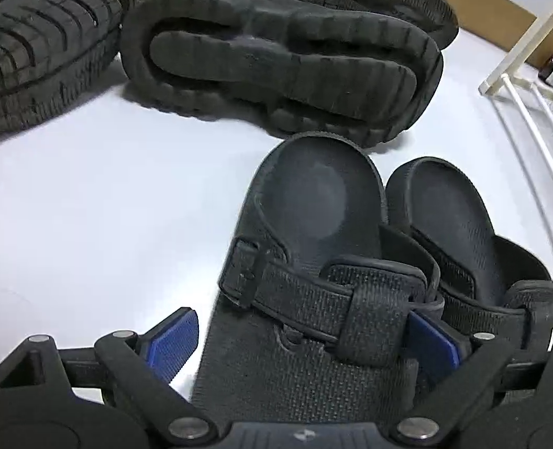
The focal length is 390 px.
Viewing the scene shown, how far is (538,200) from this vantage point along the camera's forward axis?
353mm

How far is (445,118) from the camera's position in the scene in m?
0.385

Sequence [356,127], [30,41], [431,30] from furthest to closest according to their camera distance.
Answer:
[431,30], [356,127], [30,41]

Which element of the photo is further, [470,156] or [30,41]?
[470,156]

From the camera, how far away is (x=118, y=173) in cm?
27.0

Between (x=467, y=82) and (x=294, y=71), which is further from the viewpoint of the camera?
(x=467, y=82)

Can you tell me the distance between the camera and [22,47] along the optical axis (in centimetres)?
21.9

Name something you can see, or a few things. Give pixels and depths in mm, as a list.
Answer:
- chunky black shoe [279,62]: 271 mm
- pale floor [64,203]: 248 mm

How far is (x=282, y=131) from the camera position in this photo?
321mm

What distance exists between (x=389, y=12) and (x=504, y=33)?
0.884 ft

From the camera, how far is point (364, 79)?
0.288m

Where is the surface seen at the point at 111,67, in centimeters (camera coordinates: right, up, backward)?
(-15.9, 14.8, -32.6)

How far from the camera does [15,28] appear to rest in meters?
0.207

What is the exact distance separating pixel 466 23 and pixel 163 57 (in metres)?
0.508

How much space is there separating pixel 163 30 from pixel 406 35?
7.42 inches

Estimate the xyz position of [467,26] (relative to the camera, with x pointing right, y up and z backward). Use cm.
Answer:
(30.9, 32.9, -52.9)

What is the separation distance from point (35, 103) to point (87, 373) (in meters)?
0.267

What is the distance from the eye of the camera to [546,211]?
1.140 ft
